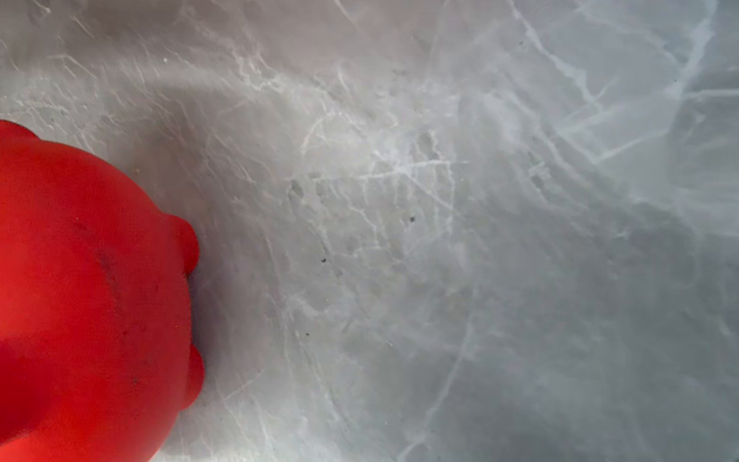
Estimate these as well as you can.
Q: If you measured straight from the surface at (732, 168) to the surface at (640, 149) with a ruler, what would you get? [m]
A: About 0.022 metres.
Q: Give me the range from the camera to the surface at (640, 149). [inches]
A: About 6.3 inches.
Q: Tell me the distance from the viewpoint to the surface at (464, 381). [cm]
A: About 15.6 centimetres.
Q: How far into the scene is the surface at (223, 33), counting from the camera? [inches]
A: About 8.2 inches.
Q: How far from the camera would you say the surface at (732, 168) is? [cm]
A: About 15.4 centimetres.
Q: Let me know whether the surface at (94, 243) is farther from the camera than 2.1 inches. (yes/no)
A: Yes.
